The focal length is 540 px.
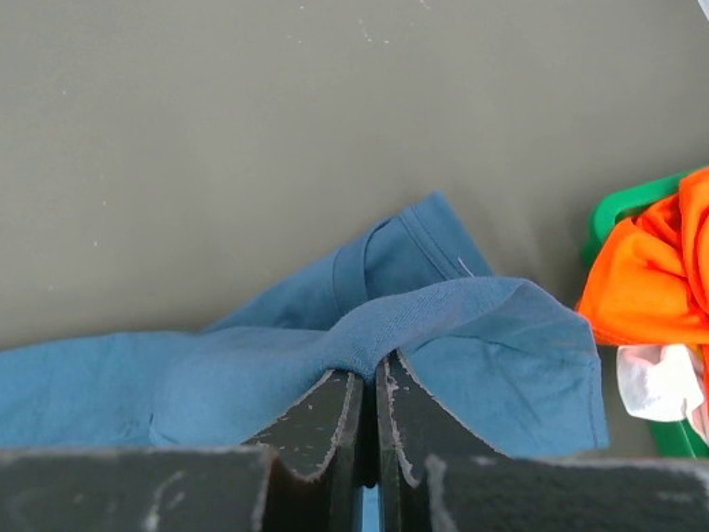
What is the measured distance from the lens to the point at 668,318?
25.9cm

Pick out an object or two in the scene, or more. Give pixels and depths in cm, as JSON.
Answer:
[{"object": "green bin", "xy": [631, 203], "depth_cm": 29.0}]

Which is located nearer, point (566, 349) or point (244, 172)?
point (566, 349)

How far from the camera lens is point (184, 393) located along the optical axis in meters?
0.250

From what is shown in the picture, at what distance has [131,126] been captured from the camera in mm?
373

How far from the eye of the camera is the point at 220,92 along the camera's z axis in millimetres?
378

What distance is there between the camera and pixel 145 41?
38.8 cm

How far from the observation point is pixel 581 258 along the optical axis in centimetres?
34.8

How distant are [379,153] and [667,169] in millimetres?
203

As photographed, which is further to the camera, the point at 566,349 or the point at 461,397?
the point at 461,397

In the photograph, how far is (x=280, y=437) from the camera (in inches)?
3.17

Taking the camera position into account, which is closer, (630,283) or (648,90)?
(630,283)

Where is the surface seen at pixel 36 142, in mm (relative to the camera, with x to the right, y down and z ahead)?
(-215, -83, 372)

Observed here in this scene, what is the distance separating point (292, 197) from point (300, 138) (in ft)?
0.140

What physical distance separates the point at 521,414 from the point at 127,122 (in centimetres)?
32.0

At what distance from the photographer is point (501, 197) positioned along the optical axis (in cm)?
35.8

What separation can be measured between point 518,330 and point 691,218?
154mm

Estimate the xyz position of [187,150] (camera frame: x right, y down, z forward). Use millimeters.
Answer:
(-112, -78, 368)
